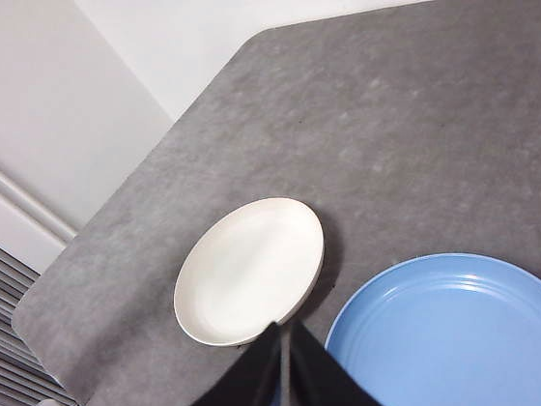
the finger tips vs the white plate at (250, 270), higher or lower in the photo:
lower
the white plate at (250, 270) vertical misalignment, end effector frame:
down by 16.2 cm
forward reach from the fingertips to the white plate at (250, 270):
36.7 cm
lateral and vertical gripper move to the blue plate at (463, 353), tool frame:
right by 14.5 cm and down by 14.8 cm
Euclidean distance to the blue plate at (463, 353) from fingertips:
28.1 cm
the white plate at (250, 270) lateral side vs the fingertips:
left
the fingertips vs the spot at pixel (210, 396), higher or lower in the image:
higher
